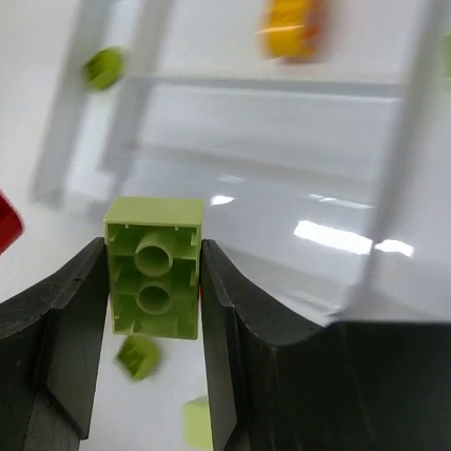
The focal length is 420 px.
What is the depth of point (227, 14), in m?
0.399
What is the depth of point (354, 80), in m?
0.315
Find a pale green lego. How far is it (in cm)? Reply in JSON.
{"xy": [153, 234], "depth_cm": 13.4}
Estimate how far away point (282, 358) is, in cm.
4.5
